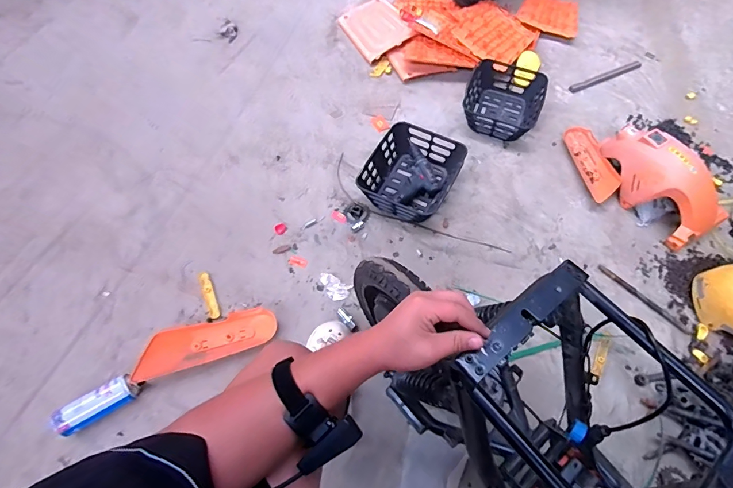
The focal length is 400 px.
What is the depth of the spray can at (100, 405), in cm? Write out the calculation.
Endpoints: (53, 429), (134, 384)
Real span ≈ 21.2 cm
Span in pixels = √((134 − 53)² + (429 − 384)²) = 93 px
Distance = focal length × real span ÷ span in pixels = 400 × 21.2 ÷ 93 = 91.2 cm
